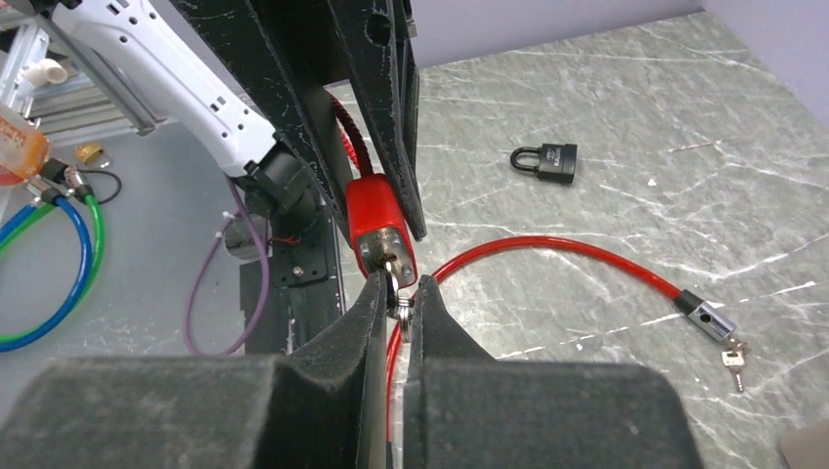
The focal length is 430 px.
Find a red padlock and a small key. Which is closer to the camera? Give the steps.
Red padlock: at (381, 241), depth: about 14.0 cm
Small key: at (732, 356), depth: about 45.0 cm
Compare the depths: 14.0 < 45.0
Closer: red padlock
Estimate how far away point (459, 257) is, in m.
0.533
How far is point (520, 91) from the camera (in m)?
0.685
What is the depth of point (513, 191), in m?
0.588
